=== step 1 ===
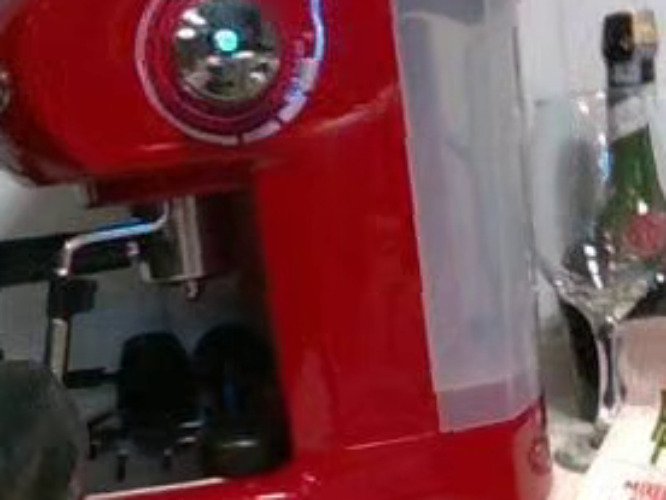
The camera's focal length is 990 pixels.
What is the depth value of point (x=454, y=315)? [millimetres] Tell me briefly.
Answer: In this image, the depth of point (x=454, y=315) is roughly 446mm.
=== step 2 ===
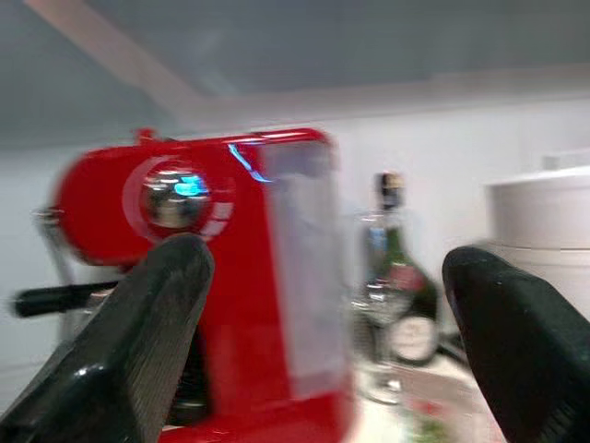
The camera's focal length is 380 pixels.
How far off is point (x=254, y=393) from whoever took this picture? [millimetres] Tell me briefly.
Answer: Point (x=254, y=393) is at a depth of 319mm.
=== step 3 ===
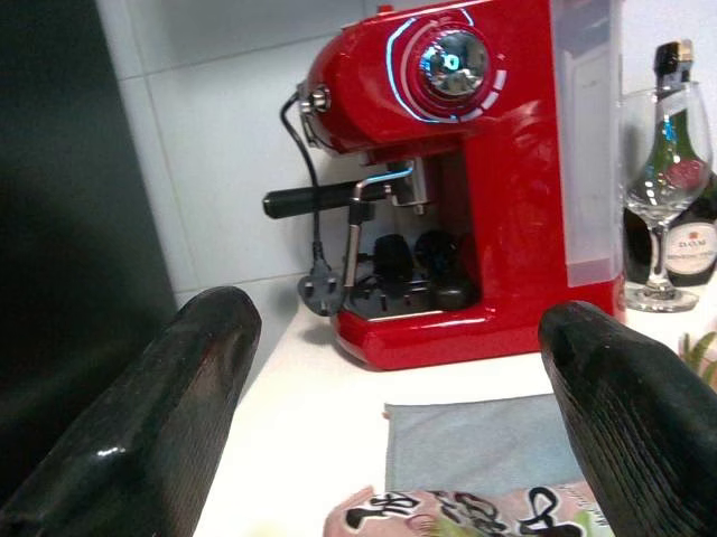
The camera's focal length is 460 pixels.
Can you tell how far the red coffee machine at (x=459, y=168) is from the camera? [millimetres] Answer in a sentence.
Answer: Judging by eye, the red coffee machine at (x=459, y=168) is 373mm from the camera.
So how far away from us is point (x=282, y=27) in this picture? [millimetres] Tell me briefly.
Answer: From the viewpoint of this photo, point (x=282, y=27) is 547mm away.
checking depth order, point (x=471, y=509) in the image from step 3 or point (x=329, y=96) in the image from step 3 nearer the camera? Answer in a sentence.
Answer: Of point (x=471, y=509) in the image from step 3 and point (x=329, y=96) in the image from step 3, nearest the camera position is point (x=471, y=509) in the image from step 3.
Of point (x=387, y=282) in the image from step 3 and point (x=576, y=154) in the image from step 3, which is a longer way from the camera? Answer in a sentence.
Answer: Of point (x=387, y=282) in the image from step 3 and point (x=576, y=154) in the image from step 3, the camera is farther from point (x=387, y=282) in the image from step 3.
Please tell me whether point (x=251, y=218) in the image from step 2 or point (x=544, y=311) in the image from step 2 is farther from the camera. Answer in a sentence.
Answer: Of the pair point (x=251, y=218) in the image from step 2 and point (x=544, y=311) in the image from step 2, the one farther out is point (x=251, y=218) in the image from step 2.
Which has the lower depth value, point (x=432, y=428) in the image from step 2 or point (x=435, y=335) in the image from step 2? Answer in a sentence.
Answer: Out of point (x=432, y=428) in the image from step 2 and point (x=435, y=335) in the image from step 2, closest to the camera is point (x=432, y=428) in the image from step 2.
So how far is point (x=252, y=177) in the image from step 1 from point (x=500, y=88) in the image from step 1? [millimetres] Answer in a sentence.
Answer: Going straight from point (x=252, y=177) in the image from step 1 to point (x=500, y=88) in the image from step 1 covers 121mm.
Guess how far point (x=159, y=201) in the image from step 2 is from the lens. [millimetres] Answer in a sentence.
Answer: The scene depth at point (x=159, y=201) in the image from step 2 is 291mm.
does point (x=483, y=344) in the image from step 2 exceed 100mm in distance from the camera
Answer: No.
